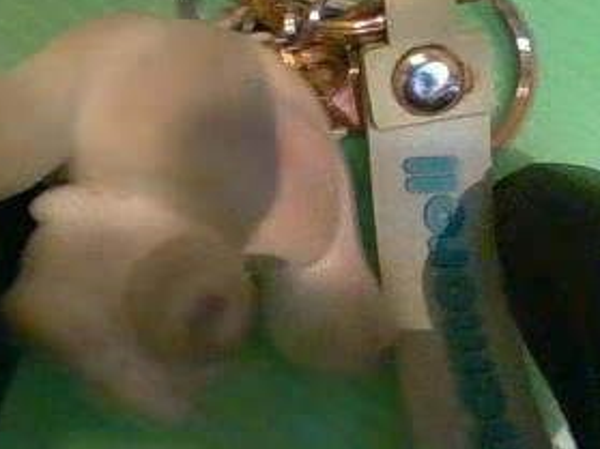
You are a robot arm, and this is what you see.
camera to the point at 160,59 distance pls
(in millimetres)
108 mm.

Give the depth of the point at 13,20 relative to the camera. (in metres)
0.107 m.

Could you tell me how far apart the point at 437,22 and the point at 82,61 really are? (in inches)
1.7 in.

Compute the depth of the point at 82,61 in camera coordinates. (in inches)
3.9 in.

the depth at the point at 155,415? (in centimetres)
8.7 cm.

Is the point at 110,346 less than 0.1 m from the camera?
Yes.

